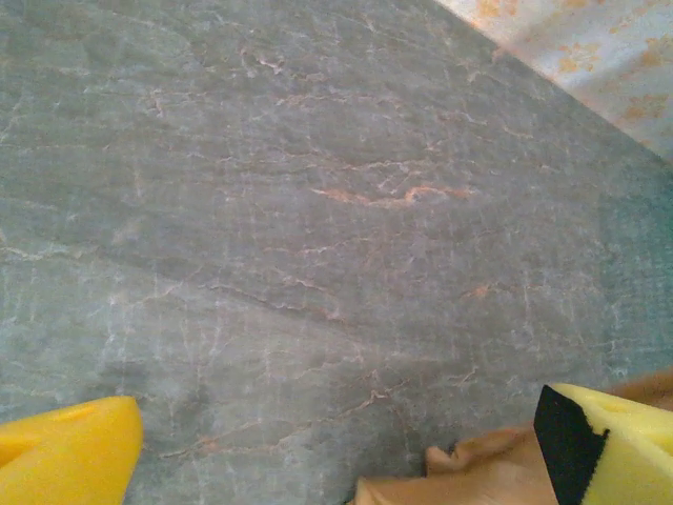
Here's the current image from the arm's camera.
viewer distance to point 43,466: 6.4 centimeters
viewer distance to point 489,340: 37.7 centimeters
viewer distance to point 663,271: 54.7 centimeters
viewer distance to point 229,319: 28.0 centimeters
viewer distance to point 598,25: 49.2 centimeters
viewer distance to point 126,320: 25.2 centimeters
